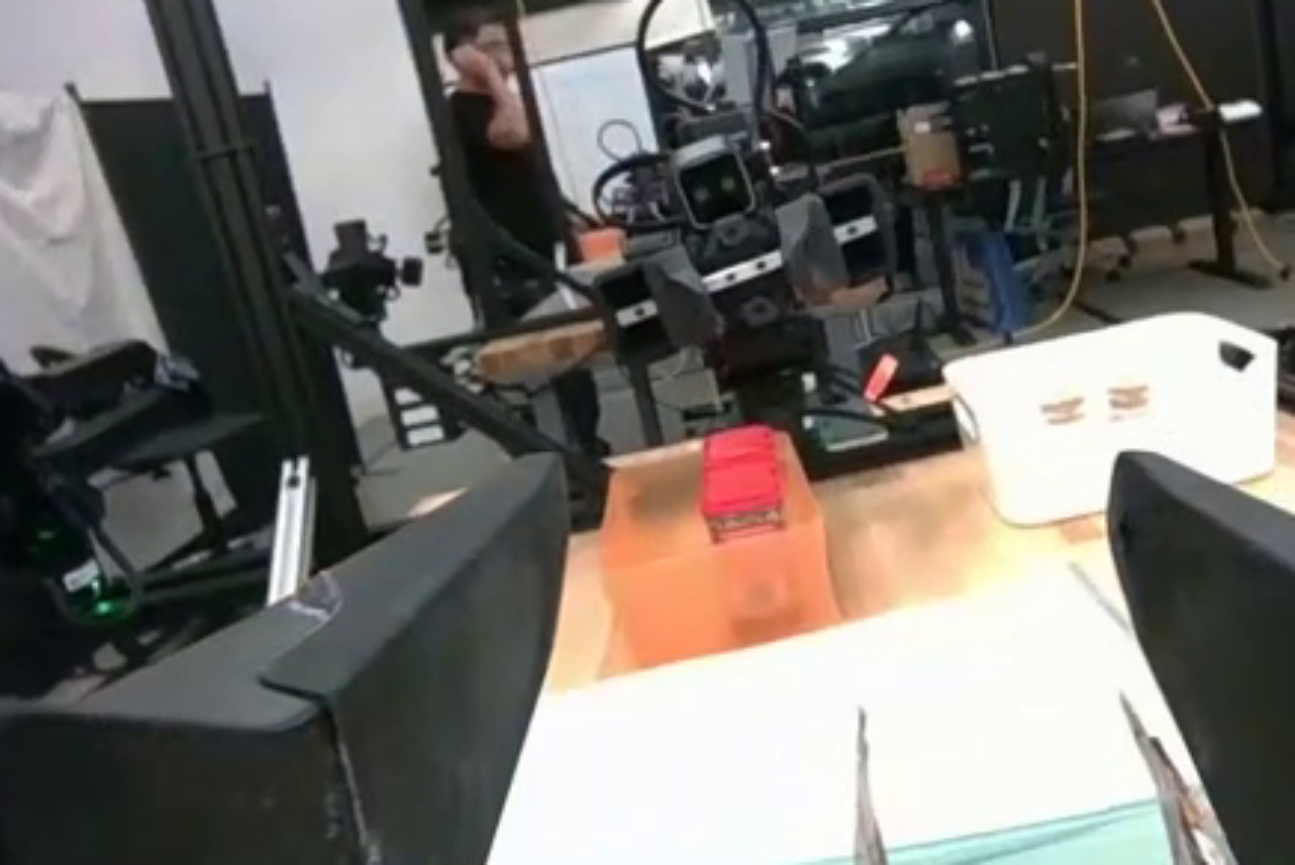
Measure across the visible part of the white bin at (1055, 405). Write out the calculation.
Actual size ≈ 18.9 cm
Edge pixels: (973, 448), (1275, 382)
Size in pixels = √((1275 − 973)² + (448 − 382)²) = 309 px
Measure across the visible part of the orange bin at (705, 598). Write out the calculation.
Actual size ≈ 12.0 cm
Edge pixels: (603, 570), (821, 528)
Size in pixels = √((821 − 603)² + (570 − 528)²) = 222 px
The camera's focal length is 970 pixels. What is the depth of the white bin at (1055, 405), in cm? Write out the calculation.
Depth = focal length × actual size / size in pixels = 970 × 18.9 / 309 = 59.3 cm
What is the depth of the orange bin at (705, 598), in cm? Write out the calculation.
Depth = focal length × actual size / size in pixels = 970 × 12.0 / 222 = 52.4 cm
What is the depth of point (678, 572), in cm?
51.8
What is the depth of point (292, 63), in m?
3.42
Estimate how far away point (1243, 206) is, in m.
4.42
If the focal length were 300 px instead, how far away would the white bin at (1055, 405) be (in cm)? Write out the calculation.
Depth = focal length × actual size / size in pixels = 300 × 18.9 / 309 = 18.3 cm
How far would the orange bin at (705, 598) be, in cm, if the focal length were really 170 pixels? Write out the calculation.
Depth = focal length × actual size / size in pixels = 170 × 12.0 / 222 = 9.2 cm
